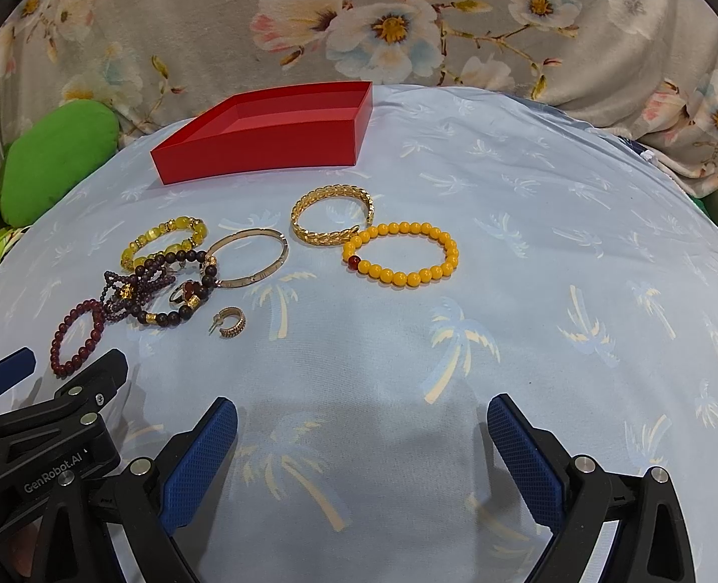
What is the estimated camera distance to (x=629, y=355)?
0.421ft

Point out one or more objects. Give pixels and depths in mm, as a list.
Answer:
- palm-print cushion (585, 257): 186 mm

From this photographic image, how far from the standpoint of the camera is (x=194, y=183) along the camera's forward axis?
0.965 ft

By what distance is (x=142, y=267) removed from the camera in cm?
17.2

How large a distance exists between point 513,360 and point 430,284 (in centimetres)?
6.2

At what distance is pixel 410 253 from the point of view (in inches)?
7.45

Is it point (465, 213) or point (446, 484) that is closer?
point (446, 484)

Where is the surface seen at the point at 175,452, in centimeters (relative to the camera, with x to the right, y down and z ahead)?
(-5.4, 4.6, 7.0)

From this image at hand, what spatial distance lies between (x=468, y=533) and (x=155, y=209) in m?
0.351

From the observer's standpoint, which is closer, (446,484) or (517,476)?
(517,476)

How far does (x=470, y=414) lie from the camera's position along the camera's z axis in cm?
11.7

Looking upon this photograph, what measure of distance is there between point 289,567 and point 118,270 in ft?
0.801

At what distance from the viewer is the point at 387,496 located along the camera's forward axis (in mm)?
96

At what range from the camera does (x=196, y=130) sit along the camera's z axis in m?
0.356

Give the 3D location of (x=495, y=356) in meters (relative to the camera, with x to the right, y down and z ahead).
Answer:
(0.065, 0.030, 0.136)

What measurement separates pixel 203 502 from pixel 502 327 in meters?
0.162

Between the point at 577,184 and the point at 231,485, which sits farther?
the point at 577,184

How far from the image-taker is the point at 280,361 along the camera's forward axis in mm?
140
